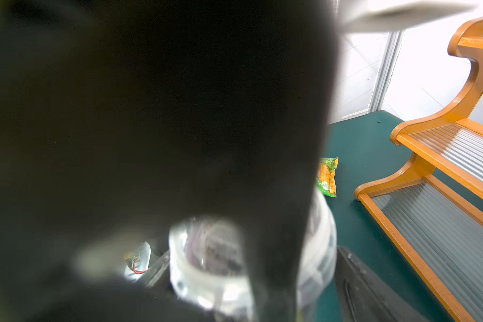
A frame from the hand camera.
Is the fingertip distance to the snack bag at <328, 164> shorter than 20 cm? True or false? False.
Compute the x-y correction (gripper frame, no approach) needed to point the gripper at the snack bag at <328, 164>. Right: 19.0 cm, down: 14.4 cm.
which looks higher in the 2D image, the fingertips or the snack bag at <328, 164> The snack bag at <328, 164>.
